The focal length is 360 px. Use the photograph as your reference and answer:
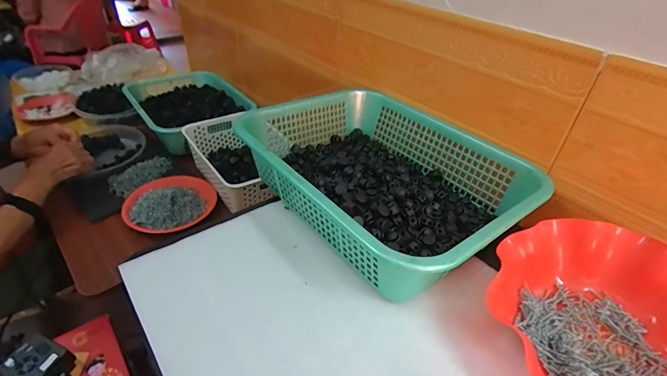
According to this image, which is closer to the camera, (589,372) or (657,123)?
(589,372)

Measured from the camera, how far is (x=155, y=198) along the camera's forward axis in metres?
0.779

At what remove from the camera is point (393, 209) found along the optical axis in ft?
1.539

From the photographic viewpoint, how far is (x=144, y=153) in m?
0.952

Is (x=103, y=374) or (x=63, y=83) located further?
(x=63, y=83)

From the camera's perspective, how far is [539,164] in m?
0.504

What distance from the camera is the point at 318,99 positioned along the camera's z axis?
636mm

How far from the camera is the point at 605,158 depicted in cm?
43.4

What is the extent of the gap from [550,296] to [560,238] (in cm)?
7.3

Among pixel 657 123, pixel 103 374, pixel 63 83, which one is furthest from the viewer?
pixel 63 83

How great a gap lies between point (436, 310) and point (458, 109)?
0.323m

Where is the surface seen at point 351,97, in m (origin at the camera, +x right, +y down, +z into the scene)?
(0.033, -0.169, 0.669)

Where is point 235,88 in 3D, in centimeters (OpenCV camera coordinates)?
(-35.7, -36.4, 131.8)

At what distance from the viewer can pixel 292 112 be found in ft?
2.002

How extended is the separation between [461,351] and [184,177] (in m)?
0.747

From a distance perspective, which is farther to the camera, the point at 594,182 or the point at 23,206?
the point at 23,206

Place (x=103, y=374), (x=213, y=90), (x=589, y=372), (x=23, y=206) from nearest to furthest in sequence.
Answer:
1. (x=589, y=372)
2. (x=103, y=374)
3. (x=23, y=206)
4. (x=213, y=90)

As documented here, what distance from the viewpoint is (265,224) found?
1.636ft

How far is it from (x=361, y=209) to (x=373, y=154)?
0.204m

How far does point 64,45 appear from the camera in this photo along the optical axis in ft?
7.328

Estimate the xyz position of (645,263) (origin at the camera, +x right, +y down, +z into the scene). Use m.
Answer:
(0.343, 0.083, 0.393)

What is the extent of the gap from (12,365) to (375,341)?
2.046 ft

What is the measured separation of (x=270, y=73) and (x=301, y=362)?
1.114m
